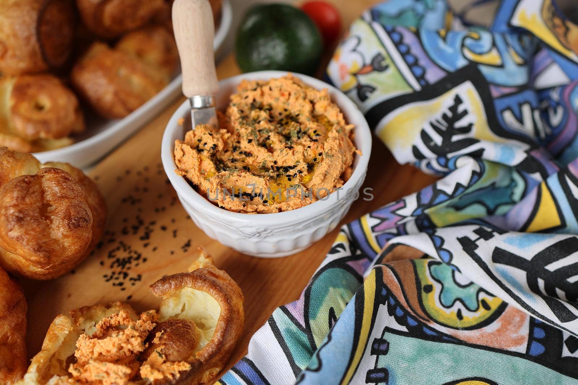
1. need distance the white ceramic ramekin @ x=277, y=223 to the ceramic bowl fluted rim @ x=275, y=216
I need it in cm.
0.4 cm
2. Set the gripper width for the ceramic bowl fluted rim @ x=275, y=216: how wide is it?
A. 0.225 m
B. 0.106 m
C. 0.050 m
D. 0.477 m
B
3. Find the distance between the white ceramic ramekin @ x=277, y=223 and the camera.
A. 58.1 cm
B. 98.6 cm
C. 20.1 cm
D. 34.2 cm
D
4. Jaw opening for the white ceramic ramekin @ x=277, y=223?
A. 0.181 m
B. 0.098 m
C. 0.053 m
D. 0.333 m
B
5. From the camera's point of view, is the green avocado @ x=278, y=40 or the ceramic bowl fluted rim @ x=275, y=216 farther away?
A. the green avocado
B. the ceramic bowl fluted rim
A
